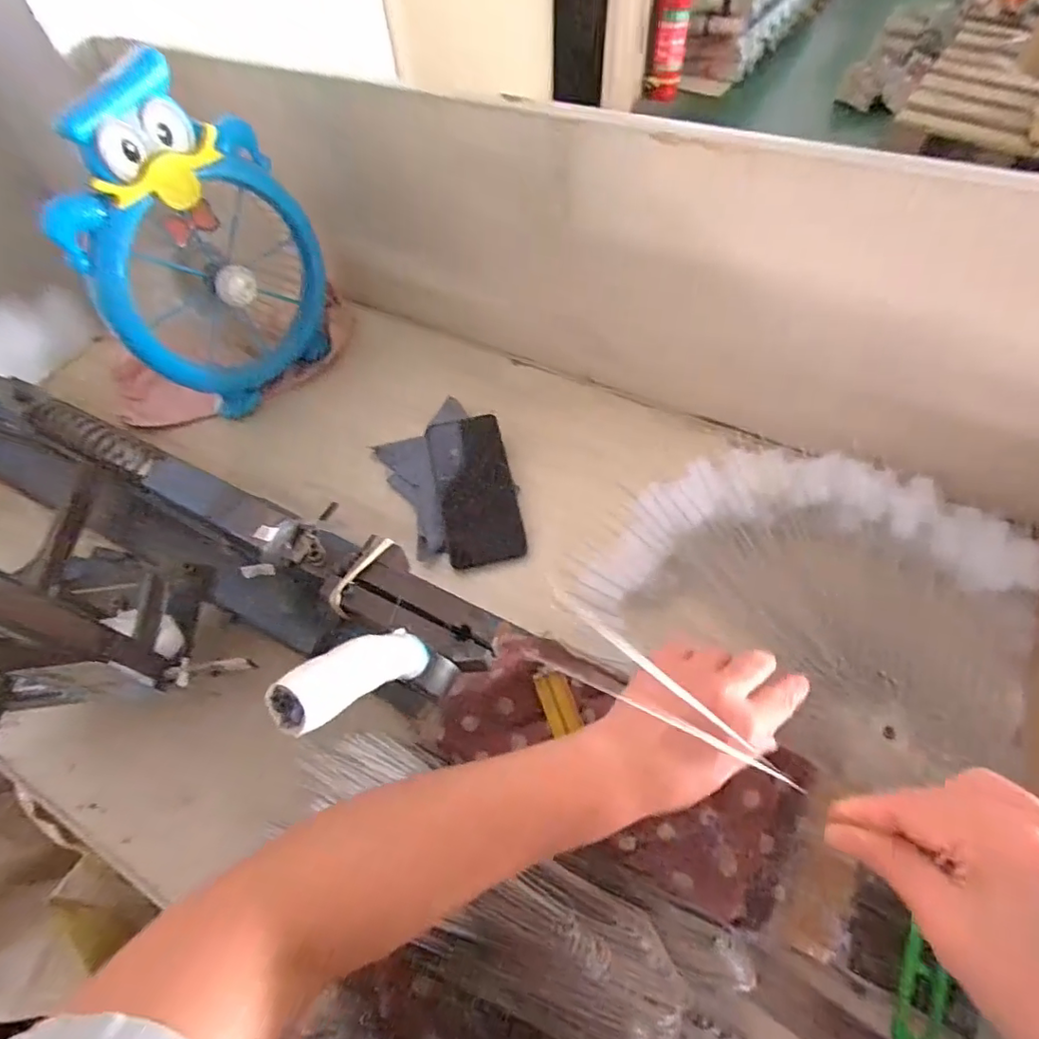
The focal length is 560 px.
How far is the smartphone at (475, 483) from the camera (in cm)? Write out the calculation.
Edges: (461, 418), (491, 566)
Actual size across the line of sight ≈ 15.2 cm
Size in the image = √((491 − 461)² + (566 − 418)²) = 151 px
Distance from the camera = focal length × actual size ÷ size in the image = 560 × 15.2 ÷ 151 = 56.4 cm
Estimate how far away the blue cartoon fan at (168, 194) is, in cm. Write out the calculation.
Edges: (107, 70), (257, 407)
Actual size across the line of sight ≈ 38.1 cm
Size in the image = √((257 − 107)² + (407 − 70)²) = 369 px
Distance from the camera = focal length × actual size ÷ size in the image = 560 × 38.1 ÷ 369 = 57.8 cm
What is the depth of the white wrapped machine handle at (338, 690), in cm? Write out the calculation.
Edges: (271, 716), (419, 638)
Actual size across the line of sight ≈ 8.1 cm
Size in the image = √((419 − 271)² + (716 − 638)²) = 167 px
Distance from the camera = focal length × actual size ÷ size in the image = 560 × 8.1 ÷ 167 = 27.2 cm
